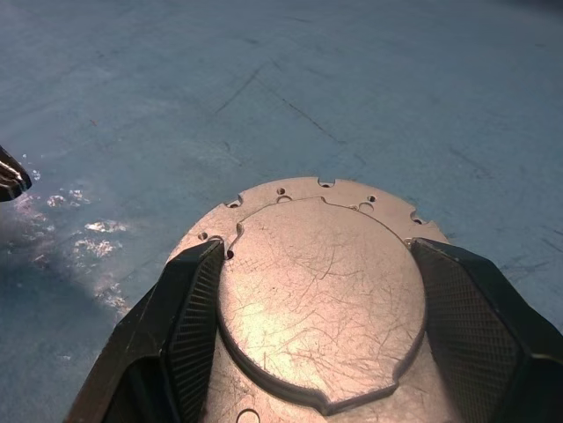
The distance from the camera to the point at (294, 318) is 8.7 centimeters.
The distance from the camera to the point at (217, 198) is 16.7 centimeters.
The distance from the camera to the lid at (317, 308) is 8.8 centimeters.
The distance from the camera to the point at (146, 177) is 17.7 centimeters.
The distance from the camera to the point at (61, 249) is 14.8 centimeters.
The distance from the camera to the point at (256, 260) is 9.9 centimeters.
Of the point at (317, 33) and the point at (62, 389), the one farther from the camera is the point at (317, 33).
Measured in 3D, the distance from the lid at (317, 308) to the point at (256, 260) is 2.2 centimeters.
